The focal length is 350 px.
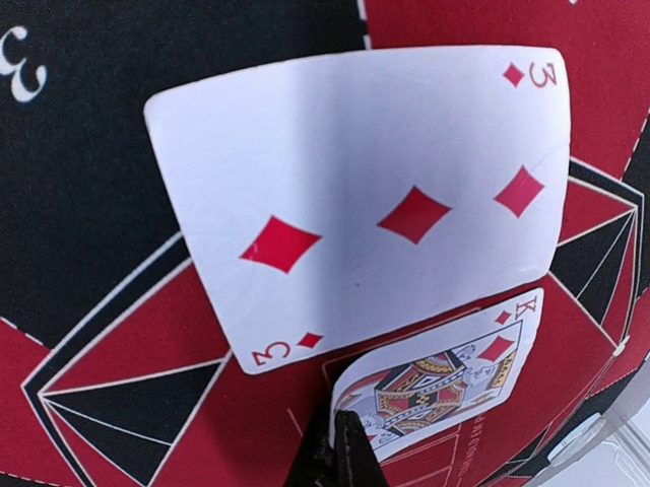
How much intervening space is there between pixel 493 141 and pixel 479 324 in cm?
5.2

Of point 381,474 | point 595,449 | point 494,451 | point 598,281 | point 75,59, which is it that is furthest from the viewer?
point 595,449

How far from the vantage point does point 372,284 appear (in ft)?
0.238

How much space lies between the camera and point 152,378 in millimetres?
70

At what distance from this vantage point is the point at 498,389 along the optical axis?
0.113 m

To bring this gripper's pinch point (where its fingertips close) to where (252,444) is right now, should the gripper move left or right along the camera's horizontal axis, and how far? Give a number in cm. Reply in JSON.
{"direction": "left", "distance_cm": 2.5}

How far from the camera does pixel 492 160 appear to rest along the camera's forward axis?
0.216 feet

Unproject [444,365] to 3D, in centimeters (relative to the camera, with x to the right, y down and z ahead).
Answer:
(3.4, 3.7, 9.4)

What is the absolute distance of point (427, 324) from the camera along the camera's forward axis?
83 millimetres

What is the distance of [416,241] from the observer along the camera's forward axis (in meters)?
0.071

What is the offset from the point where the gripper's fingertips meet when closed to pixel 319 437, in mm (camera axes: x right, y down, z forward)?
(-4, -6, -17)

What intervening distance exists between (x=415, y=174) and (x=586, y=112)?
0.177 feet

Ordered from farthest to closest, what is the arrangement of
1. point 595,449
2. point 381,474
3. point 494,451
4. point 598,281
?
1. point 595,449
2. point 494,451
3. point 598,281
4. point 381,474

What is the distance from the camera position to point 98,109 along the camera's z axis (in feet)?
0.145

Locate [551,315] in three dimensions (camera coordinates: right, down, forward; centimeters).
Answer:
(7.7, 2.6, 10.0)

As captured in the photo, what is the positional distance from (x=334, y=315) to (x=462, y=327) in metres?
0.039

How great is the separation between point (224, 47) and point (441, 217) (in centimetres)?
5.2

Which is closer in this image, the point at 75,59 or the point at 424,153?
the point at 75,59

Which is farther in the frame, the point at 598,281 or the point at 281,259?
the point at 598,281

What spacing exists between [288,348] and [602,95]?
0.104 meters

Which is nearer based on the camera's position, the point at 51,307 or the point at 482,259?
the point at 51,307

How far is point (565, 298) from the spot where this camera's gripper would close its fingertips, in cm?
8.7

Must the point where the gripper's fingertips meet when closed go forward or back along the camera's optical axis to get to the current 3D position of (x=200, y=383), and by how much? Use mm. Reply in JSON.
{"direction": "back", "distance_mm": 18}

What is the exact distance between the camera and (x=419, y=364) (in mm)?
91

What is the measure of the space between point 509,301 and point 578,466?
533 mm

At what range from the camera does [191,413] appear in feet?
0.258

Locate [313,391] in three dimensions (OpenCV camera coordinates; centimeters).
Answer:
(-0.4, 4.0, 8.5)
